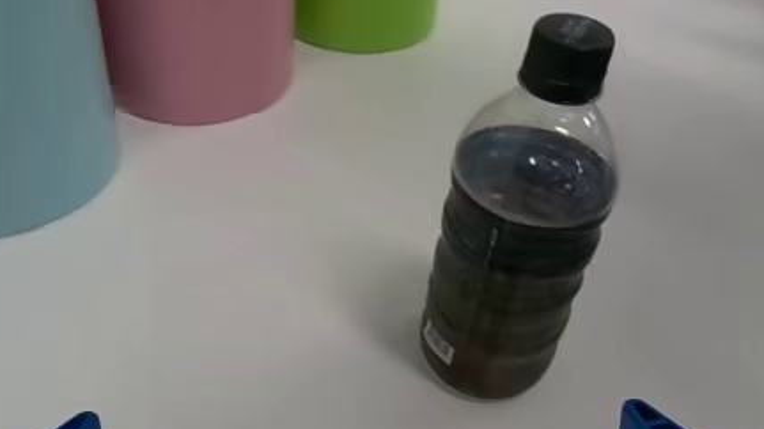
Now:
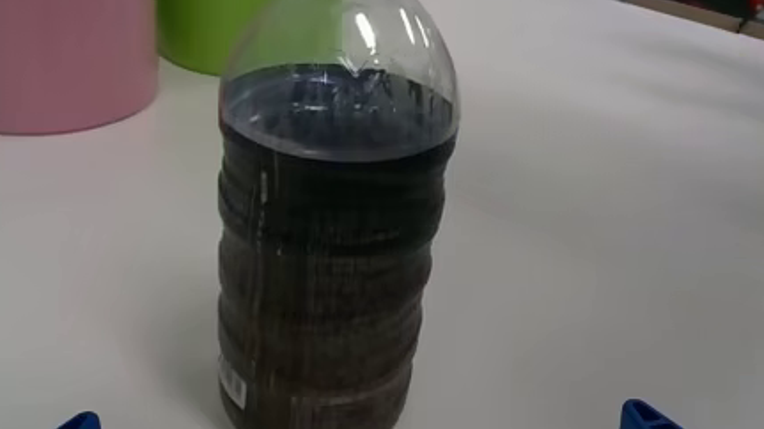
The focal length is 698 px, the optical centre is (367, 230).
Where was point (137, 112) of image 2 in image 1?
[284, 96]
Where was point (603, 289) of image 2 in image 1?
[685, 253]
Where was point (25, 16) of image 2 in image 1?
[210, 34]
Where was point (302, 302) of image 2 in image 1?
[508, 304]
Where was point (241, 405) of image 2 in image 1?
[447, 361]
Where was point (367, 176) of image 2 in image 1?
[565, 232]
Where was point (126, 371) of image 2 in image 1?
[348, 333]
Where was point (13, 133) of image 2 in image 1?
[195, 125]
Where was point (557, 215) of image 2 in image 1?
[643, 183]
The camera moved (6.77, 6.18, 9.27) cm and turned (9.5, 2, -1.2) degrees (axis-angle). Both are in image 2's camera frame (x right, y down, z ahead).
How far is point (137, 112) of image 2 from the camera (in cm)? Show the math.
In image 1: (284, 96)
Lens distortion: small
Corrected for the turn = (284, 96) rotated by (-9.5, -2, 1.2) degrees = (262, 211)
Parallax in x = 262 - 137 = 125 px
Pixels from centre = 262 - 367 = -105 px
Depth = (focal length * move right - pixels from centre * move ahead) / parallax = (698 * 6.77 - (-105) * 9.27) / 125 = (4725.46 - (-973.35)) / 125 = 5698.81 / 125 = 45.6 cm
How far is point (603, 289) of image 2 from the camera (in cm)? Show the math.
In image 1: (685, 253)
Lens distortion: small
Corrected for the turn = (685, 253) rotated by (-9.5, -2, 1.2) degrees = (660, 376)
Parallax in y = 376 - 289 = 87 px
Pixels from centre = 376 - 230 = 146 px
Depth = (focal length * move down - pixels from centre * move ahead) / parallax = (698 * 6.18 - 146 * 9.27) / 87 = (4313.64 - 1353.42) / 87 = 2960.22 / 87 = 34.0 cm
